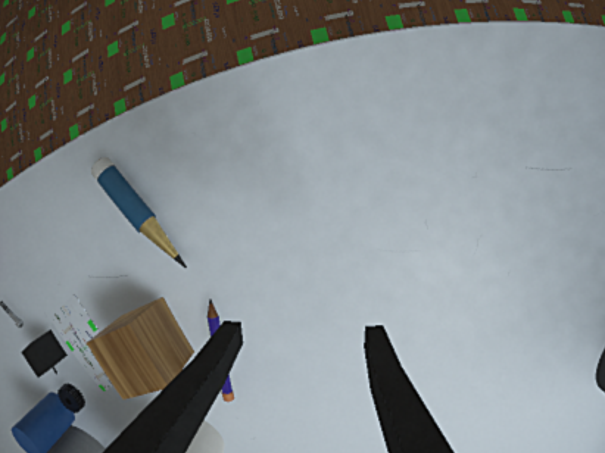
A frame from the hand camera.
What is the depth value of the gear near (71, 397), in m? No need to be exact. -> 0.25m
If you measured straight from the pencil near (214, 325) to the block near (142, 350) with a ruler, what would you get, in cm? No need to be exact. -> 5cm
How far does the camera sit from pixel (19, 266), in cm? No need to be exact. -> 25cm
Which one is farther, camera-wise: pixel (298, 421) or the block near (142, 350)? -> pixel (298, 421)
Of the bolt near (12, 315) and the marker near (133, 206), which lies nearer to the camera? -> the marker
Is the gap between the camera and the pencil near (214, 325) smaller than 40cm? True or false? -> true
